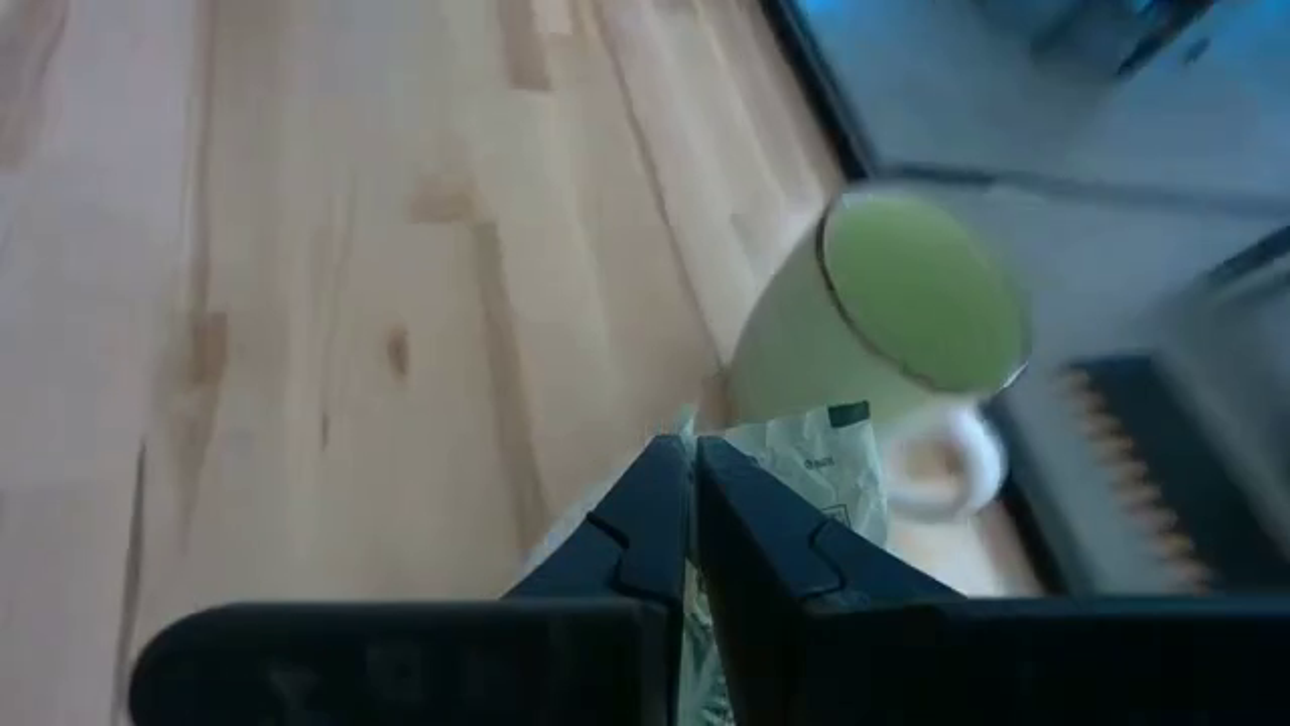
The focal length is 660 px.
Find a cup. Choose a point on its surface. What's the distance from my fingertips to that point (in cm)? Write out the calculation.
Where the fingertips would meet: pixel (705, 471), depth ≈ 10.9 cm
Cup: pixel (889, 321), depth ≈ 27.0 cm
Forward = object depth - fingertip depth = 27.0 - 10.9 = 16.1 cm
Right of the fingertips ≈ 9.2 cm
Down from the fingertips ≈ -3.4 cm
Total distance = sqrt(forward^2 + right^2 + down^2) = sqrt(16.1^2 + 9.2^2 + (-3.4)^2) = 18.9 cm
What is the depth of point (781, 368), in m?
0.24
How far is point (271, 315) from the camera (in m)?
0.25
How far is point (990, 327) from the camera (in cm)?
24.5
